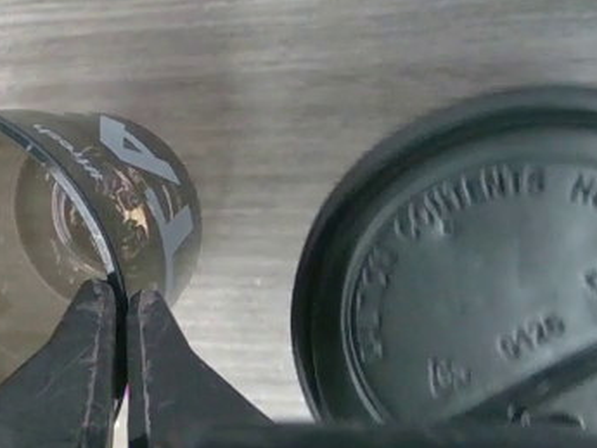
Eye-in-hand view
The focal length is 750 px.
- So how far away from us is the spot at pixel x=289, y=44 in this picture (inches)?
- I'd estimate 9.3 in.
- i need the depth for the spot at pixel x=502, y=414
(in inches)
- Around 5.6 in.
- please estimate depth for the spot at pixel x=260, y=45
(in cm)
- Close to 23.7 cm.
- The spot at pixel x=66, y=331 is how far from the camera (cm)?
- Roughly 11.1 cm.
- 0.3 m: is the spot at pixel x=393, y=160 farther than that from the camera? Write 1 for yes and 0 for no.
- 0
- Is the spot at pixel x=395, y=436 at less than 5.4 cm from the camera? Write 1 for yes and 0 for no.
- 1
